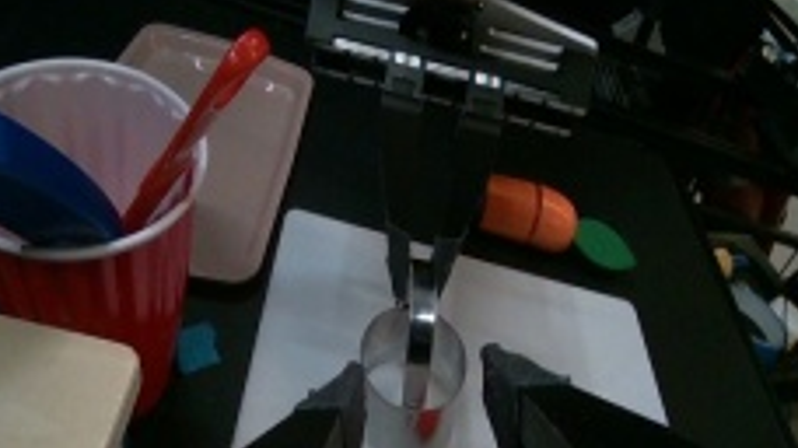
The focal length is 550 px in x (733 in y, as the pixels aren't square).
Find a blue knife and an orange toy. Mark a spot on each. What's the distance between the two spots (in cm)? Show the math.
Blue knife: at (15, 173), depth ~ 14.2 cm
Orange toy: at (526, 208), depth ~ 40.2 cm
Offset in the image plane ~ 18.9 cm
Depth offset = 40.2 - 14.2 = 26.0 cm
Straight-line distance = sqrt(offset in the image plane**2 + depth offset**2) = sqrt(18.9**2 + 26.0**2) = 32.1 cm
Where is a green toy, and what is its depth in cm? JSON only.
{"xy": [607, 246], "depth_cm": 43.0}
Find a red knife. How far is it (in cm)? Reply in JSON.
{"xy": [204, 106], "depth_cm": 16.5}
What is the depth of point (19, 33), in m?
0.42
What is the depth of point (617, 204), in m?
0.49
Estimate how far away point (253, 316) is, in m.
0.32
